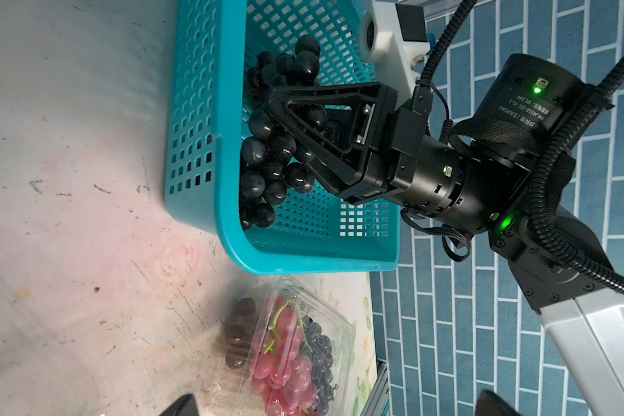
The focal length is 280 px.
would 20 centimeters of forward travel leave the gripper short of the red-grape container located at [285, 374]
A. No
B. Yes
A.

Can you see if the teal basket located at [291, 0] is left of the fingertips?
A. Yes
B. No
A.

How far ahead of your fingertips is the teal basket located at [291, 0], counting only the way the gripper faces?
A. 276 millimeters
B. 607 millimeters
A.

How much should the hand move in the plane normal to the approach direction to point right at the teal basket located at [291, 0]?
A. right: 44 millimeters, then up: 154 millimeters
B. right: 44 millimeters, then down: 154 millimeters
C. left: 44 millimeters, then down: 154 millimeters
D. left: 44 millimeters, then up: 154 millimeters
D.

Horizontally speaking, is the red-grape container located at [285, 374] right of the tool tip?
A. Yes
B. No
B.

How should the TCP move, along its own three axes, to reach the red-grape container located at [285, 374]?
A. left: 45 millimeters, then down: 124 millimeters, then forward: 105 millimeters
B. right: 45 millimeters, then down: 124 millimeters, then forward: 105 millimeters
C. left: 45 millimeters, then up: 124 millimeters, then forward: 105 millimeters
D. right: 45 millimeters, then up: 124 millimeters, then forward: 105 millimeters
A.

